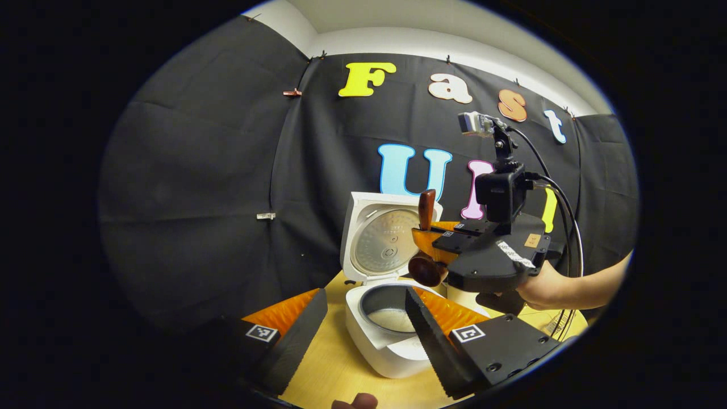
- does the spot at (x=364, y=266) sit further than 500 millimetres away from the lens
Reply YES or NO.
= NO
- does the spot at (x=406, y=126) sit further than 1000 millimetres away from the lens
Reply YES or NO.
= NO
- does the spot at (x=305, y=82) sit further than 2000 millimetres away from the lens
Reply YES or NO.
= NO
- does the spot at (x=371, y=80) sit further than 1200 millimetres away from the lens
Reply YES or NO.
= NO
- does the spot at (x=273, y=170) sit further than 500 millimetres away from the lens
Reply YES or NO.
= YES
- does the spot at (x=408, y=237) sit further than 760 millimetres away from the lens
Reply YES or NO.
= NO
